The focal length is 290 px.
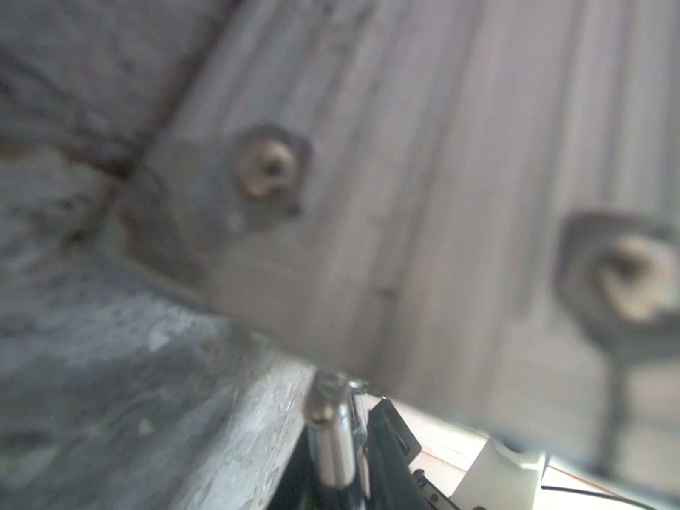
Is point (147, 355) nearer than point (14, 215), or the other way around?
point (14, 215)

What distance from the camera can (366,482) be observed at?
0.068 meters

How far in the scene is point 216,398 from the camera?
0.249 ft

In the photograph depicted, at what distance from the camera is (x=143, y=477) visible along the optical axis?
2.26 inches

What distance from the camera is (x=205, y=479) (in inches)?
3.31

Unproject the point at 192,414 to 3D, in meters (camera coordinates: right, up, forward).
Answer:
(-0.035, -0.036, 0.068)

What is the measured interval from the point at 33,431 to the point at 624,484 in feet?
0.247

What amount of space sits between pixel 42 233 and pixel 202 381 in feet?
0.155

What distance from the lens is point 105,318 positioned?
40 millimetres

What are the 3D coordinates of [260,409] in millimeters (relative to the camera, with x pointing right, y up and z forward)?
(-31, -58, 113)

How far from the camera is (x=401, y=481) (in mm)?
63

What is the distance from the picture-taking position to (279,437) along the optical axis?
6.13 inches

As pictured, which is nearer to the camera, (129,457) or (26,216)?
(26,216)

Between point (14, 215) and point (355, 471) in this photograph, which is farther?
point (355, 471)

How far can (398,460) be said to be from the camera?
0.225 feet

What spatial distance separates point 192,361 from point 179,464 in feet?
0.090

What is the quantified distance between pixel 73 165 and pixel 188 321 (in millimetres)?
33

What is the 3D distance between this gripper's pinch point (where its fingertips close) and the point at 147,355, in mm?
68

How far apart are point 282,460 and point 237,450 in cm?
10.1

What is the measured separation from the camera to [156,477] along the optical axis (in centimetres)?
6.2

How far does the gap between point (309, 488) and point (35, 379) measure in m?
0.053

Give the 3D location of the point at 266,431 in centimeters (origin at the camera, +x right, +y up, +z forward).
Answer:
(-3.3, -7.6, 13.0)

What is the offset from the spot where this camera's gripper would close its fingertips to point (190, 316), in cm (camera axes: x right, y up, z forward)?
(-3.2, 4.1, -3.7)
